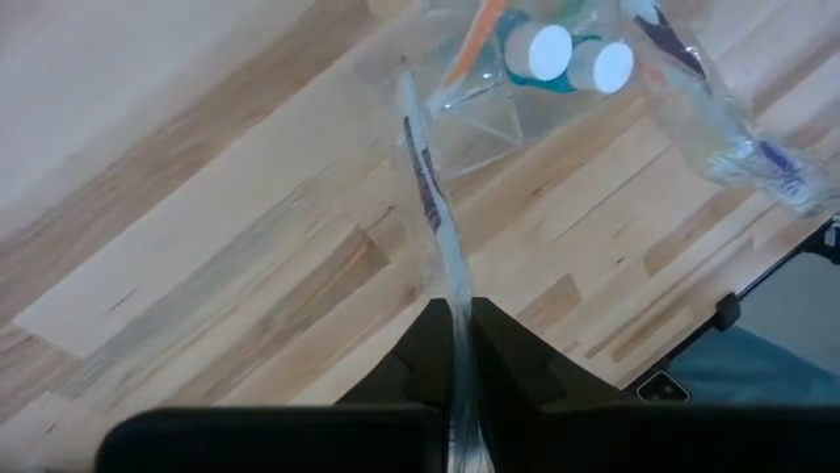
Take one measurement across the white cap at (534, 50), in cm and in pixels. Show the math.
Actual size: about 2.9 cm
Edges: (505, 47), (572, 55)
Apparent size = sqrt((572 - 505)^2 + (55 - 47)^2) = 67 px
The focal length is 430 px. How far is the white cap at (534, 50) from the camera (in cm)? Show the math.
Depth = focal length * actual size / apparent size = 430 * 2.9 / 67 = 18.6 cm
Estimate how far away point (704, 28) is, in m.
0.326
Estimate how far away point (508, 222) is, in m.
0.340
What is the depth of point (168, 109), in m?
0.220
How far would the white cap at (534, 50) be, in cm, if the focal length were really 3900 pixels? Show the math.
Depth = focal length * actual size / apparent size = 3900 * 2.9 / 67 = 168.8 cm
